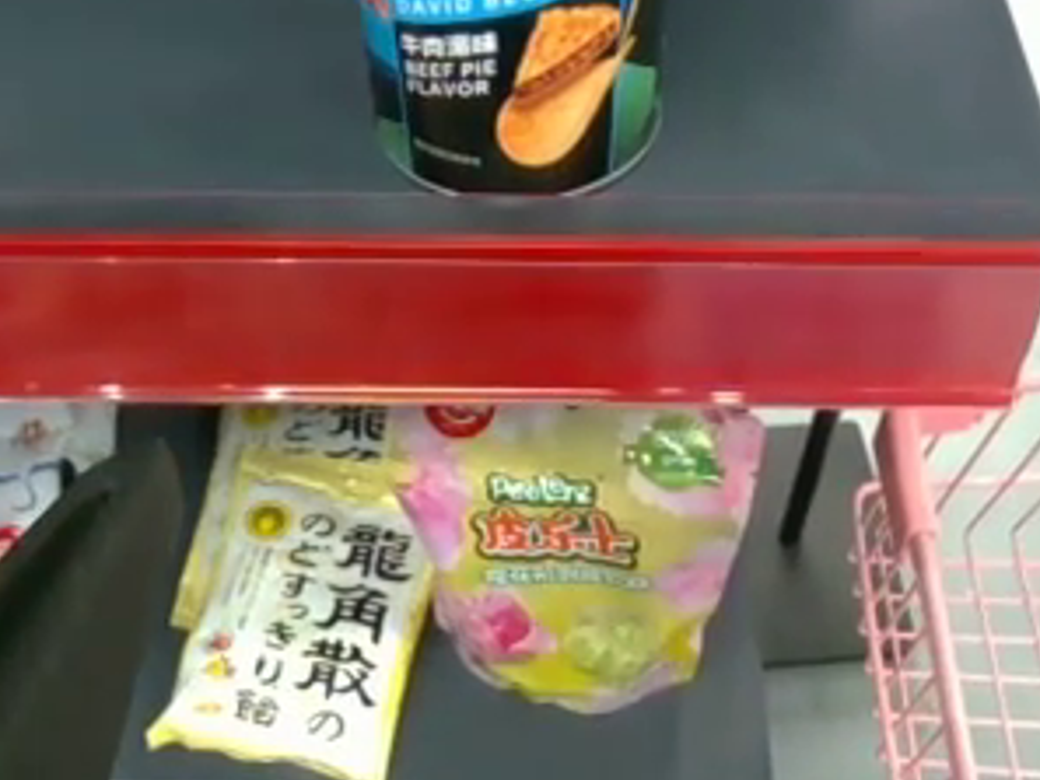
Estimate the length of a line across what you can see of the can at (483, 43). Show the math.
Actual span ≈ 5.7 cm
Edges: (365, 43), (660, 43)
Apparent span = 660 − 365 = 295 px
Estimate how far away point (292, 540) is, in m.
0.66
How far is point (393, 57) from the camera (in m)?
0.22
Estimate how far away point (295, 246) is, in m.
0.24
